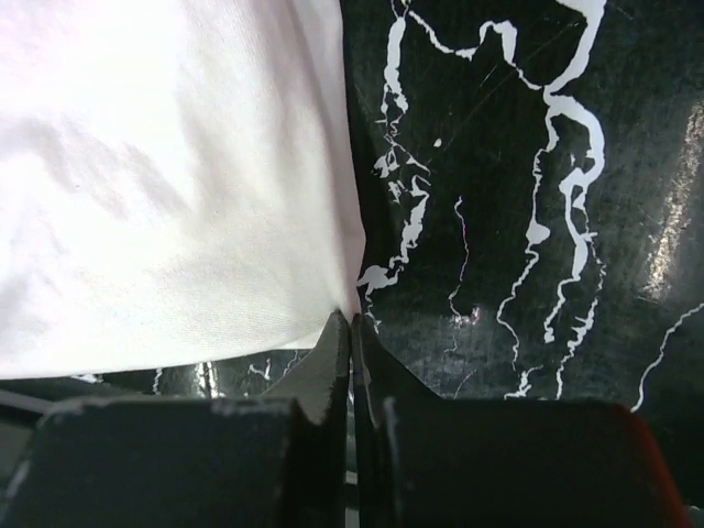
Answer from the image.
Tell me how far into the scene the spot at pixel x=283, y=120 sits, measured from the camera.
12.3 centimetres
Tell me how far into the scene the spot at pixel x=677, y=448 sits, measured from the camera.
15.5 centimetres
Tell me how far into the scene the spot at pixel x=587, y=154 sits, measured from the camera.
12.7 centimetres
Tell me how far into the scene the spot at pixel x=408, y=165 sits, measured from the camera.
14.1 centimetres
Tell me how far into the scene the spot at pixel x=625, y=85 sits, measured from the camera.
11.8 centimetres
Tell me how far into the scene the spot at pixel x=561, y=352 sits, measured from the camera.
15.2 centimetres
